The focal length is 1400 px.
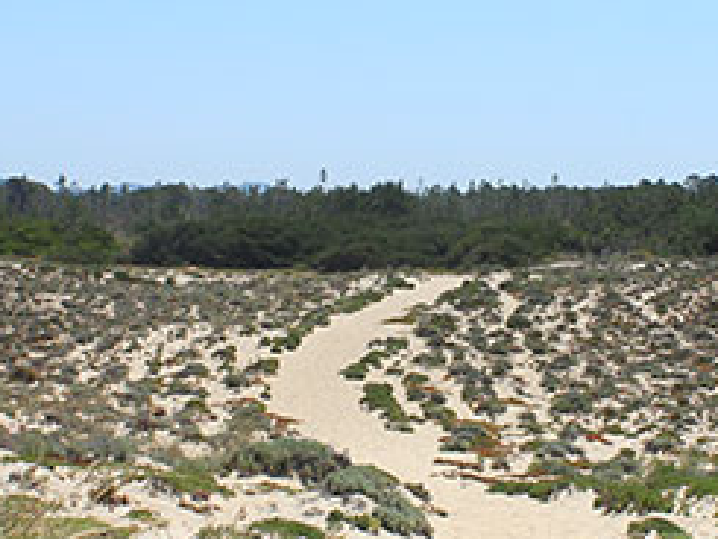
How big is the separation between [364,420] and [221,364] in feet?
24.3

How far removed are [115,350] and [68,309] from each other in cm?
673

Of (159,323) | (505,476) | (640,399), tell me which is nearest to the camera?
(505,476)

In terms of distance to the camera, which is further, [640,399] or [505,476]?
[640,399]

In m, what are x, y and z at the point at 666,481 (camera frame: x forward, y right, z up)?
(17.02, 3.81, -2.63)

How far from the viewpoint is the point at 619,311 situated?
39677 millimetres

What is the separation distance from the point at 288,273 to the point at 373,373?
2072 cm

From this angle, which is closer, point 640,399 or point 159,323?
point 640,399

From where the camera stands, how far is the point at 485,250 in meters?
55.7

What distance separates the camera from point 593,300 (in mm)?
41228

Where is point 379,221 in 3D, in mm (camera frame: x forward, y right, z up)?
(70316, 1116, 2405)

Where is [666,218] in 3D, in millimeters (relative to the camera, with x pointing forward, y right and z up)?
(69700, 15561, 2582)

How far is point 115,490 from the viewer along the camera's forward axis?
14.0 m

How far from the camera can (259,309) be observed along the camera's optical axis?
142 ft

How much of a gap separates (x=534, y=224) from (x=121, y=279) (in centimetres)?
2035

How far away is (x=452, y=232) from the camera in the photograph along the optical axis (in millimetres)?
62313

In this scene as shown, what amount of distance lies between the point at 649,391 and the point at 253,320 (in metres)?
13.4

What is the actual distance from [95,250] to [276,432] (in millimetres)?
37379

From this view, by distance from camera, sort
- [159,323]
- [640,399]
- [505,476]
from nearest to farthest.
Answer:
[505,476]
[640,399]
[159,323]

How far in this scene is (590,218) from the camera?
74705 mm

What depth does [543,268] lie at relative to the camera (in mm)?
47817

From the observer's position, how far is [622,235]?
6262 centimetres
